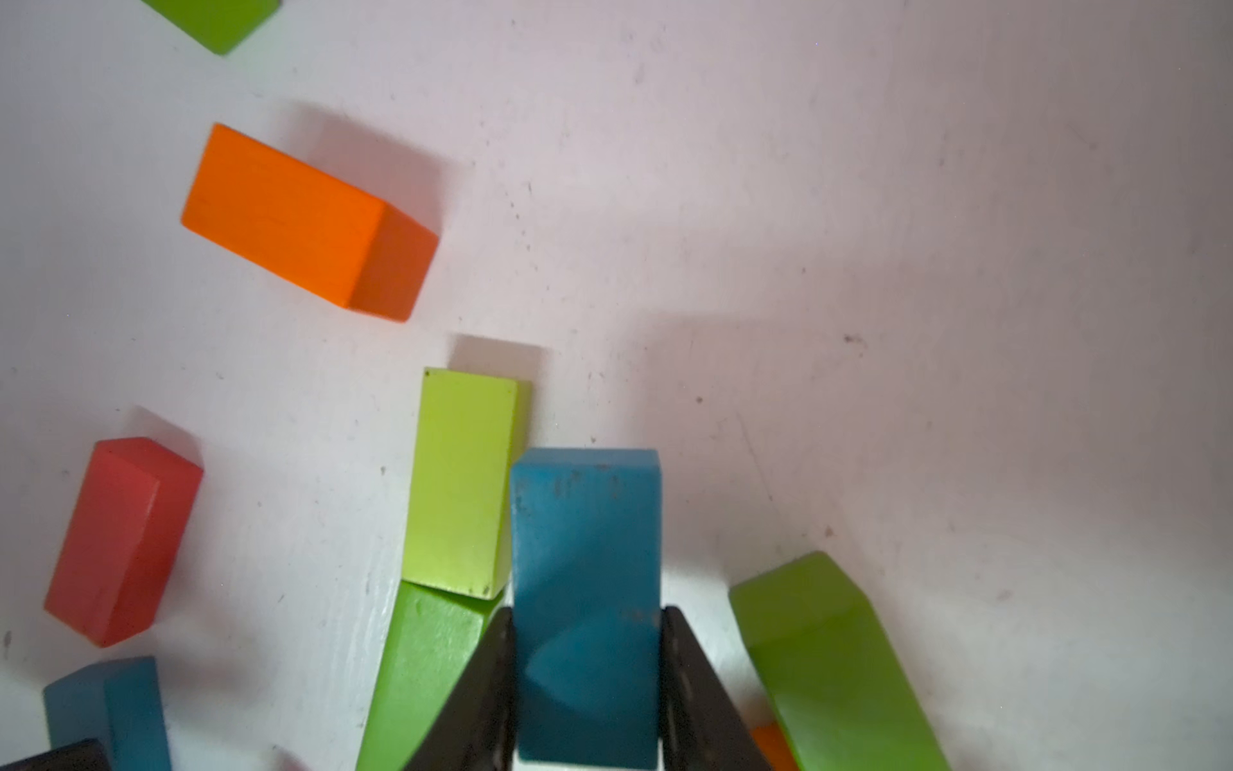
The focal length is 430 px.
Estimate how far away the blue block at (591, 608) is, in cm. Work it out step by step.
True span ≈ 2.8 cm
Edges: (513, 608), (659, 608)
Span in the image = 659 - 513 = 146 px
Distance from the camera = focal length · true span / span in the image = 430 · 2.8 / 146 = 8.2 cm
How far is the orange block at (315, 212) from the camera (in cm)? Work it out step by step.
True span ≈ 2.8 cm
Edges: (284, 278), (332, 177)
Span in the image = √((332 - 284)² + (278 - 177)²) = 112 px
Distance from the camera = focal length · true span / span in the image = 430 · 2.8 / 112 = 10.8 cm
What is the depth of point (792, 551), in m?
0.125
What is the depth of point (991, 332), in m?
0.117
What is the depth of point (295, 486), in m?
0.148
